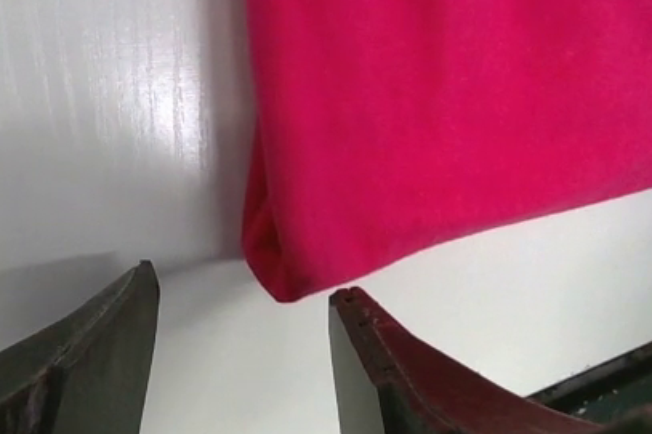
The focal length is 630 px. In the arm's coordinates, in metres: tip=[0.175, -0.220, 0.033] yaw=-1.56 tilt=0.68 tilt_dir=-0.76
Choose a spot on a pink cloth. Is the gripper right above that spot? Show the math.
Pink cloth: at (510, 24)
Going straight down, the gripper lands at: (206, 266)
Gap right in the image ≈ 0.083 m
Gap up in the image ≈ 0.058 m
Image right, in the arm's axes = (cos(yaw), sin(yaw)) = (cos(-1.56), sin(-1.56)) = (0.011, -1.000)
Image up, in the arm's axes = (-sin(yaw), cos(yaw)) = (1.000, 0.011)
Move = gap right × image right + gap up × image up = 0.083 × (0.011, -1.000) + 0.058 × (1.000, 0.011) = (0.059, -0.082) m
Goal = tip + move = (0.175, -0.220) + (0.059, -0.082) = (0.234, -0.302) m
Distance to move = √(0.059² + (-0.082)²) = 0.101 m
Lined up (within 0.02 m)? 0.101 ≥ 0.02, so no
